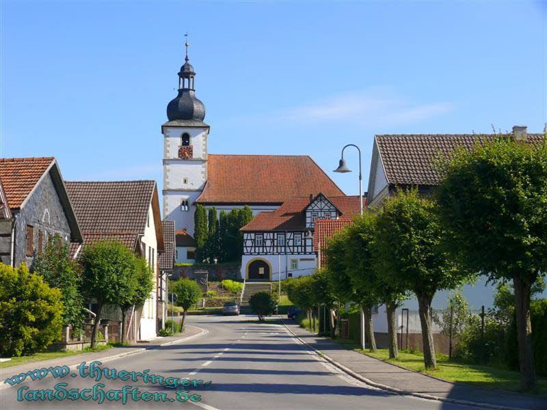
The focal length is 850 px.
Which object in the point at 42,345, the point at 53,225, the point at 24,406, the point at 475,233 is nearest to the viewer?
the point at 24,406

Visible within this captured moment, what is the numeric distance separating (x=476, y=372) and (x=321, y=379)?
15.7 ft

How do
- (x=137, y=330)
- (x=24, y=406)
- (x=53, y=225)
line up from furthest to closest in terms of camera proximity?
(x=137, y=330) > (x=53, y=225) > (x=24, y=406)

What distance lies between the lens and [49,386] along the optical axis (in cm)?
1595

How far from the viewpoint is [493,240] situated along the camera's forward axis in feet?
54.0

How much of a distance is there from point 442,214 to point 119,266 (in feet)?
58.4

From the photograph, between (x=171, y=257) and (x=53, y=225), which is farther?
(x=171, y=257)

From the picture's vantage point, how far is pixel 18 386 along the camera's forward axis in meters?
16.4

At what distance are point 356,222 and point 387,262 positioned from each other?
6.95 meters

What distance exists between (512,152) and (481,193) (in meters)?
1.07

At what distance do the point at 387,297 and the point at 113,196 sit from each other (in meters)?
20.9

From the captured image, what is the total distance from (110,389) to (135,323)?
25.8 metres

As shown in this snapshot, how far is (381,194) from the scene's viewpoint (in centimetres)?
3706

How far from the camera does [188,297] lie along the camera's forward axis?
58.6m

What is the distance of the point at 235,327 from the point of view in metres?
58.8

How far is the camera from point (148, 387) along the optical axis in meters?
16.0

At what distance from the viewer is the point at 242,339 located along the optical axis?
4069cm

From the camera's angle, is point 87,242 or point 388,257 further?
point 87,242

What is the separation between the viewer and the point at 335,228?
55656mm

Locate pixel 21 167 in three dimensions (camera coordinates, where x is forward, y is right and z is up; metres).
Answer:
(31.61, -9.33, 1.40)

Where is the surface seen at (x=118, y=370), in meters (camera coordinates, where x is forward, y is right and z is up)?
(20.41, -3.70, -3.96)

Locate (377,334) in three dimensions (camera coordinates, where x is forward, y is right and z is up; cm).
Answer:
(3631, 443, -551)

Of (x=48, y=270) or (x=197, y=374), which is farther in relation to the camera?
(x=48, y=270)
